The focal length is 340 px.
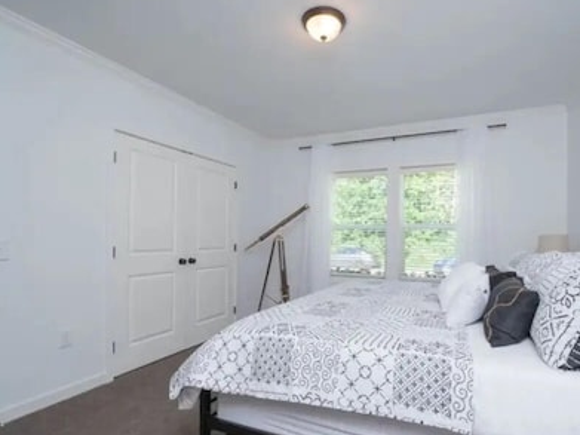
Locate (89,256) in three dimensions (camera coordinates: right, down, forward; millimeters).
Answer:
(-1465, 304, 2774)

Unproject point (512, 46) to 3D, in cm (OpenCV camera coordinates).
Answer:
(157, -118, 225)

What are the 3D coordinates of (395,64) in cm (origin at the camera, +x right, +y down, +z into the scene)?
(83, -116, 260)

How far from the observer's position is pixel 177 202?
3.51 metres

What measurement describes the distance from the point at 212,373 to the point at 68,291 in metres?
1.65

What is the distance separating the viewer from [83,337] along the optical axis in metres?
2.70

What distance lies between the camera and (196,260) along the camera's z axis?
3.72 meters

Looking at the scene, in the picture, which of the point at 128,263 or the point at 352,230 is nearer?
the point at 128,263

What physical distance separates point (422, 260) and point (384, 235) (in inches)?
20.6

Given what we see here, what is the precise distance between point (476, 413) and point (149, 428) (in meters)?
1.89

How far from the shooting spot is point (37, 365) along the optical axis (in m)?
2.43

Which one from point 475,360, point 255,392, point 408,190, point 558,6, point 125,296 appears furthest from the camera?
point 408,190

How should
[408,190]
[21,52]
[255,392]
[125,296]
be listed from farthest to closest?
[408,190] > [125,296] > [21,52] > [255,392]

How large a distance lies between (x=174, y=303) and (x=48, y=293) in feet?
3.67

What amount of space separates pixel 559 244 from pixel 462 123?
1586 mm

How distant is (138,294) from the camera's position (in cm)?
314

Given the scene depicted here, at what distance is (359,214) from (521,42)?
2379mm

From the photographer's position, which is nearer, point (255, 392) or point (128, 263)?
point (255, 392)

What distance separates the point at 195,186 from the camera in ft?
12.2

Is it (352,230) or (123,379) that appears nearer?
(123,379)

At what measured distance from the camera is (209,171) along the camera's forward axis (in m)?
3.89

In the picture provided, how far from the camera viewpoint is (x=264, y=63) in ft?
8.92

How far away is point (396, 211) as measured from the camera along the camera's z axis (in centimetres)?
390
